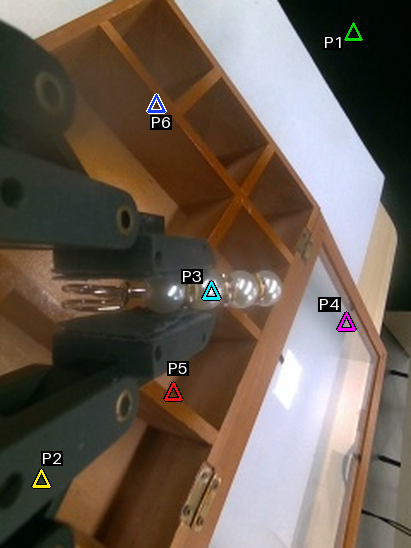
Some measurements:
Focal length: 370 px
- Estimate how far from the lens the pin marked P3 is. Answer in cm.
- 8.6 centimetres
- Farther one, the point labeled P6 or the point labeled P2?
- the point labeled P6
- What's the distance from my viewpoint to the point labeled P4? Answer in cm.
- 34.4 centimetres
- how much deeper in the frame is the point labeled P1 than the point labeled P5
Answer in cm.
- 46.9 centimetres
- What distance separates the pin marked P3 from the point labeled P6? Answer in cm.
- 15.6 centimetres
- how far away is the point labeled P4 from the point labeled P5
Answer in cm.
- 19.3 centimetres
